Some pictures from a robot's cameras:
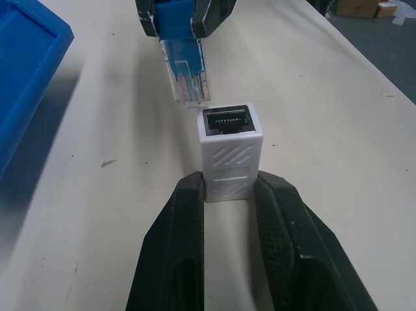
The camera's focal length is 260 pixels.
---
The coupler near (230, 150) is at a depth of 84 mm.
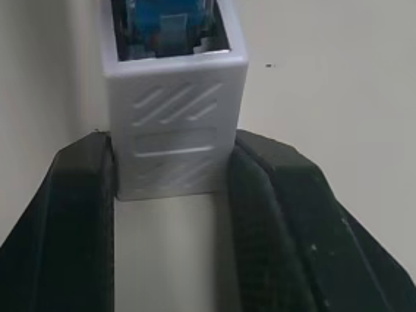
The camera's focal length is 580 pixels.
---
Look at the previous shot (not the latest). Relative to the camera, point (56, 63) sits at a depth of 124 mm.
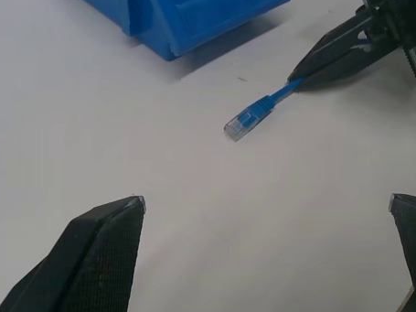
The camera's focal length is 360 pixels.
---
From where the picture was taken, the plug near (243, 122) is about 228 mm away.
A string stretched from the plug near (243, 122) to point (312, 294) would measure 110 mm.
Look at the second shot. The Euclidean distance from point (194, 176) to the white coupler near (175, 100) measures 19 mm.
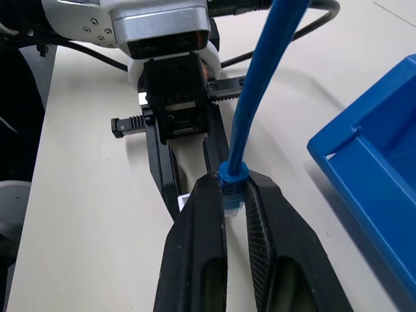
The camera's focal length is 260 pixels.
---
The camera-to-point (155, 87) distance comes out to 147 mm.
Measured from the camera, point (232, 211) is 108 mm away.
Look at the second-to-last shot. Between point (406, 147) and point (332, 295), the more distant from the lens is point (406, 147).
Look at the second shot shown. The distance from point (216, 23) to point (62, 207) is 34 mm.
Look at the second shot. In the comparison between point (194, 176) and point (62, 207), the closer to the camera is point (62, 207).
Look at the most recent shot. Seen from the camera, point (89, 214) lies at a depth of 168 mm.
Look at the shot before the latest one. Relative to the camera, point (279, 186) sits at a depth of 209 mm.
